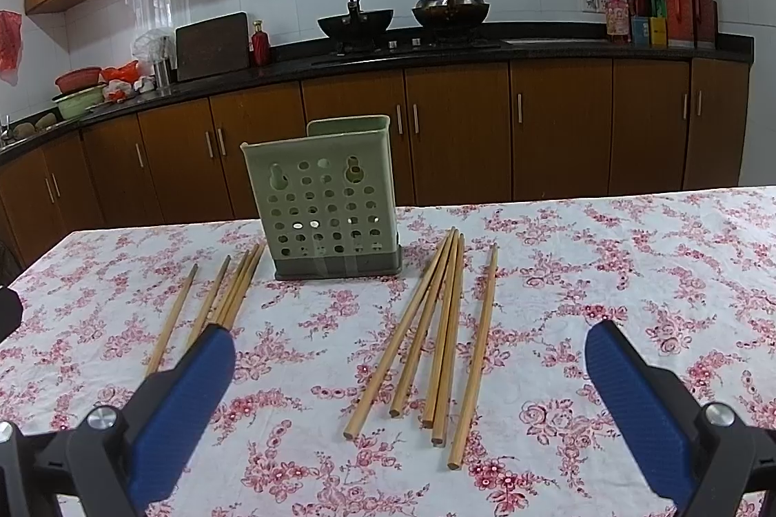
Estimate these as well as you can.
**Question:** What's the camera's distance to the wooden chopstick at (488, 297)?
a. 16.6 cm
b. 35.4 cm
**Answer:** b.

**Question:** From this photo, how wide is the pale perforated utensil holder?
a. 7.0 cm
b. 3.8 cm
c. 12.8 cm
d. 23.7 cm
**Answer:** c.

